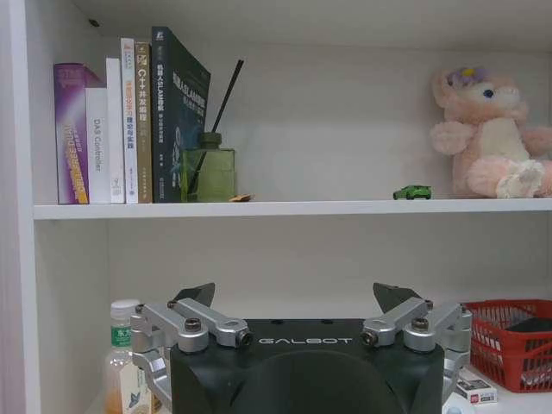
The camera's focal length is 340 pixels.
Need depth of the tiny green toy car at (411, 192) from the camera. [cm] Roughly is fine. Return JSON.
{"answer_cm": 56}

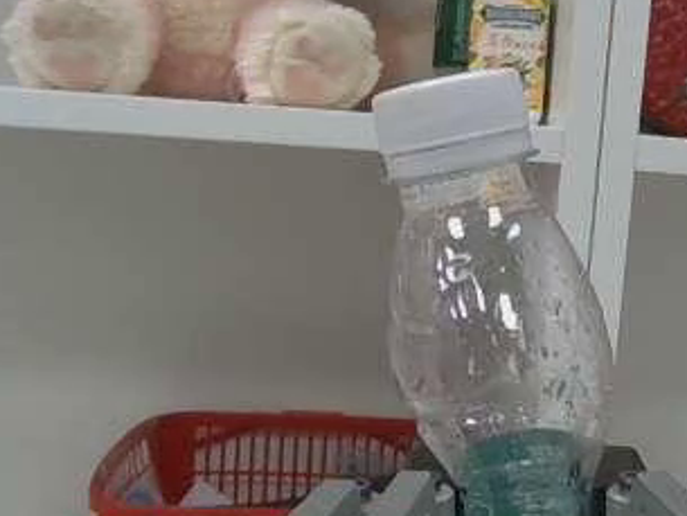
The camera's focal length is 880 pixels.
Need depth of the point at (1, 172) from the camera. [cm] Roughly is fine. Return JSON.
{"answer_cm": 68}

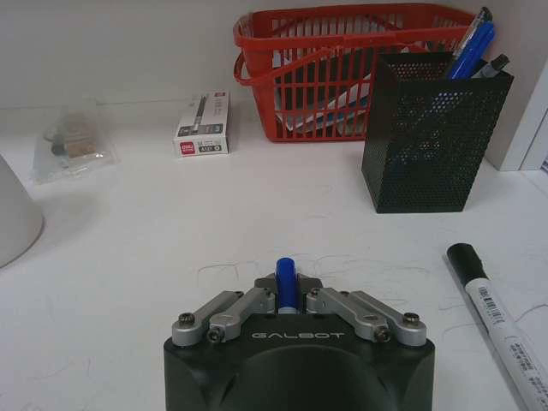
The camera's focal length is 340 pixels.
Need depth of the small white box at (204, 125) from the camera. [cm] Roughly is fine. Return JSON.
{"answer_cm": 39}

